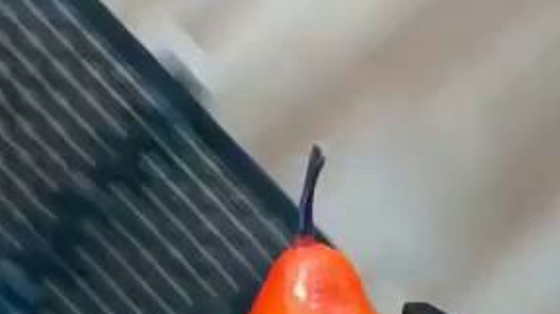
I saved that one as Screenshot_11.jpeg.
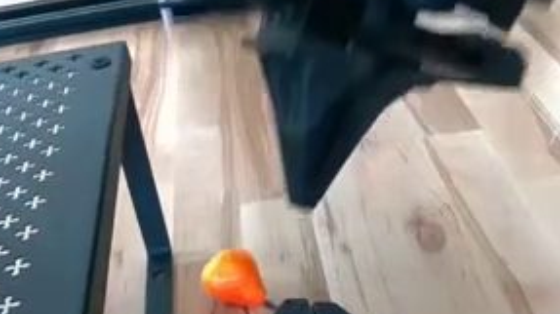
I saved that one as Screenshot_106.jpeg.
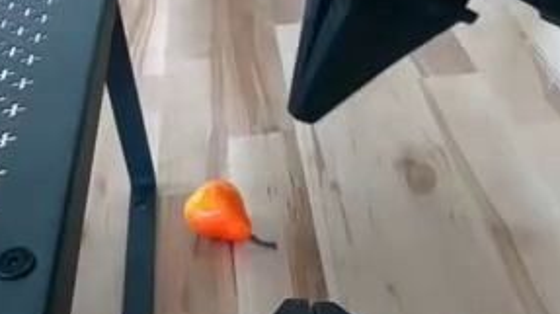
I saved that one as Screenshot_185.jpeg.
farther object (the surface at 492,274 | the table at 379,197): the table at 379,197
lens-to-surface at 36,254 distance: 14.1 centimeters
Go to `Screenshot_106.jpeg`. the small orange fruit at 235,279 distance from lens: 32.7 centimeters
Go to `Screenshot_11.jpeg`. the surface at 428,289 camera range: 36.6 centimeters
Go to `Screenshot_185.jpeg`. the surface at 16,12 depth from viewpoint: 24.9 centimeters
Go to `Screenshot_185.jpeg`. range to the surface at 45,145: 17.7 centimeters
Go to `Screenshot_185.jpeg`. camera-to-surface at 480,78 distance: 44.4 centimeters
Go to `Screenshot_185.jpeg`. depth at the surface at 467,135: 39.4 centimeters
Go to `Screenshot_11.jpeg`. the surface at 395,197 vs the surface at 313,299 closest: the surface at 313,299
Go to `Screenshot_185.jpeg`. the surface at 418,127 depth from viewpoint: 40.4 centimeters
